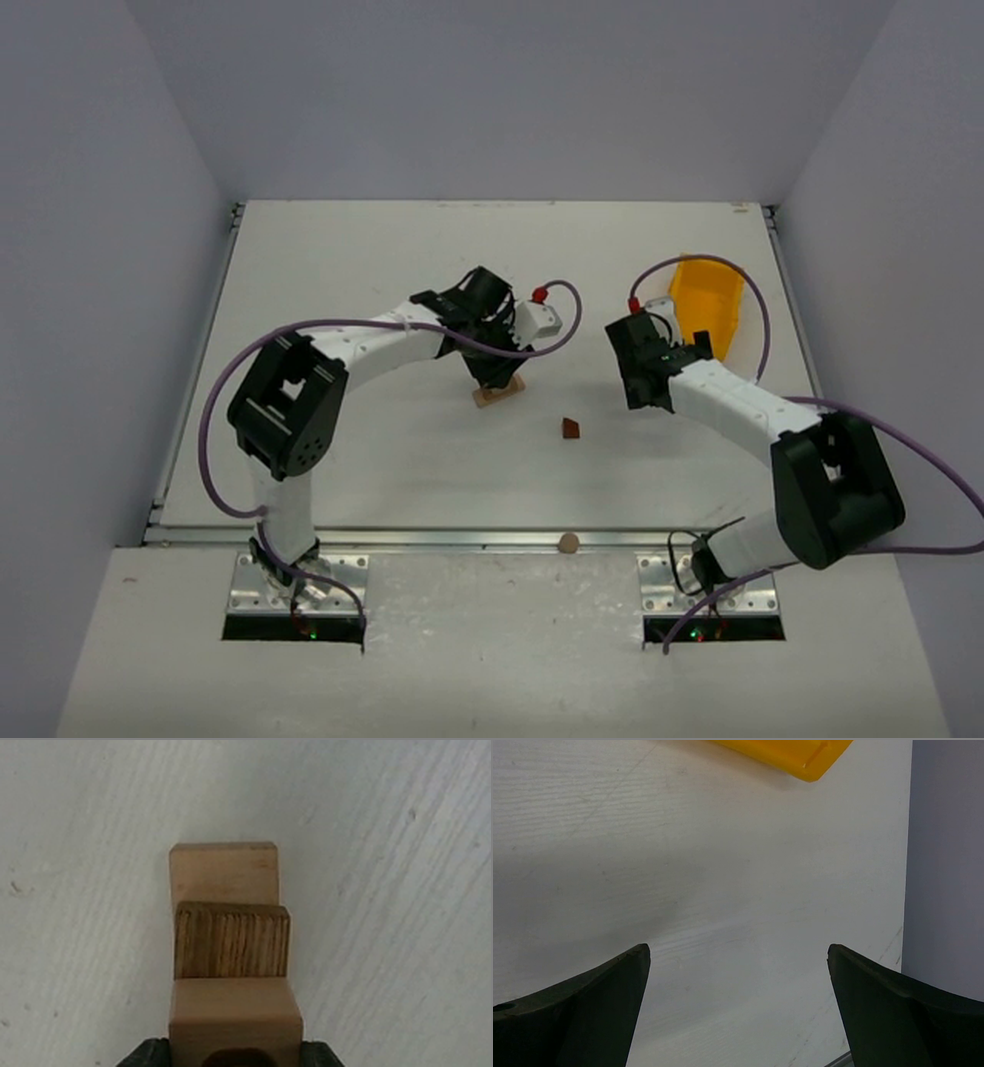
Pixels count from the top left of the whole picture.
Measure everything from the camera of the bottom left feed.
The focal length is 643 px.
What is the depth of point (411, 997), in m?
0.208
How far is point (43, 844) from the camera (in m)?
0.187
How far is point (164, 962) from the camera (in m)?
0.200
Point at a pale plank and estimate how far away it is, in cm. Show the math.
Pixel: (220, 867)
Opposite edges: (169, 877), (278, 873)
Size in the image = √((278 - 169)² + (877 - 873)²) = 109 px
True size ≈ 3.0 cm
Depth = focal length × true size / size in the image = 643 × 3.0 / 109 = 17.7 cm
